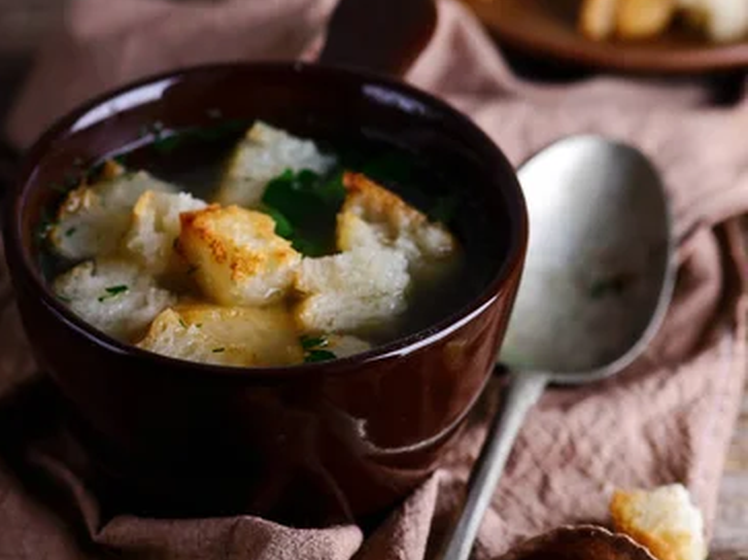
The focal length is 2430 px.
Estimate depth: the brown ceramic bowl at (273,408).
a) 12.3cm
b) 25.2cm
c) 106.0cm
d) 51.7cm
d
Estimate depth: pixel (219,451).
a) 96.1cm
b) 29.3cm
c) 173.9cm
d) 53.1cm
d
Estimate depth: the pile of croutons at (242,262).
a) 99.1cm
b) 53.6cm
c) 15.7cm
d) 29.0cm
b
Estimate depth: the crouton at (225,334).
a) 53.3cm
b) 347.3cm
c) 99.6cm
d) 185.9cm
a
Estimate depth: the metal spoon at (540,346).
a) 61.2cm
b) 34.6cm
a
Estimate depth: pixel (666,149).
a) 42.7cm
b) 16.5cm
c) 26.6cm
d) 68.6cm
d
